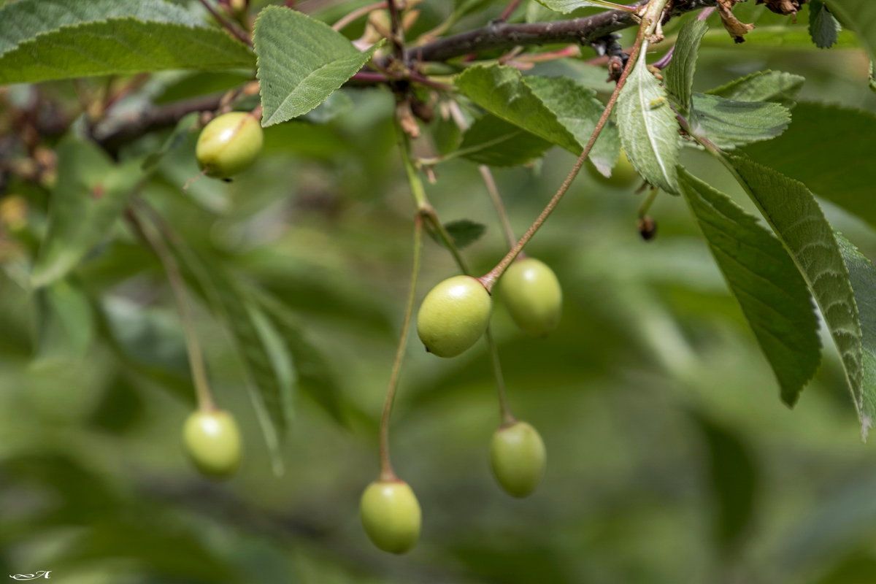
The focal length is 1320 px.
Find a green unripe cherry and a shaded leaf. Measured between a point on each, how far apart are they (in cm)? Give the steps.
Green unripe cherry: at (454, 315), depth: about 19.0 cm
Shaded leaf: at (810, 255), depth: about 17.5 cm
Offset in the image plane: about 4.8 cm
Depth offset = 19.0 - 17.5 = 1.5 cm
Straight-line distance = sqrt(offset in the image plane^2 + depth offset^2) = sqrt(4.8^2 + 1.5^2) = 5.0 cm
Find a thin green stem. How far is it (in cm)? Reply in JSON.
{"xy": [577, 163], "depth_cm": 18.0}
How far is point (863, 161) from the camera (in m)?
0.207
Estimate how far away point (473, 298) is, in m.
0.190
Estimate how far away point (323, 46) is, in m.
0.196
